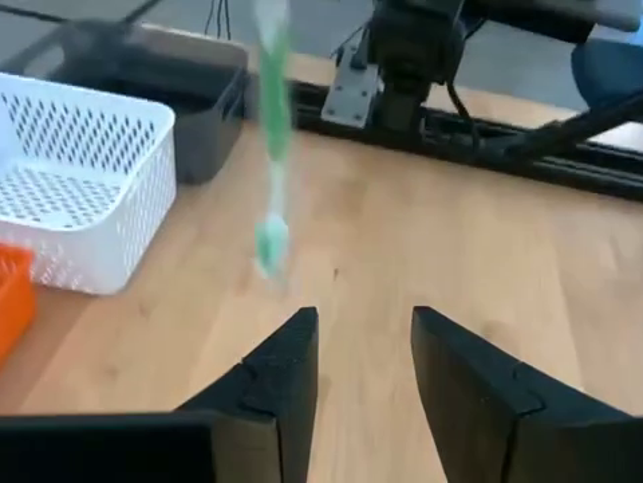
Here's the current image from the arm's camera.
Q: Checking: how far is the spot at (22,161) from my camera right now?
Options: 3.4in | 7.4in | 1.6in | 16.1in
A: 16.1in
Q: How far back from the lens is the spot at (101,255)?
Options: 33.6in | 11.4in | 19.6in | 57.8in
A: 11.4in
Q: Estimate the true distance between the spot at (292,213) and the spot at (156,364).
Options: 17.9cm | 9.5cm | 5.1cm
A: 17.9cm
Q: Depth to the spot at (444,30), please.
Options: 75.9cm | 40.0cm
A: 40.0cm
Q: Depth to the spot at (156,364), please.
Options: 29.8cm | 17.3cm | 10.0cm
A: 29.8cm
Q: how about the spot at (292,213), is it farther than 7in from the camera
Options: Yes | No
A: Yes
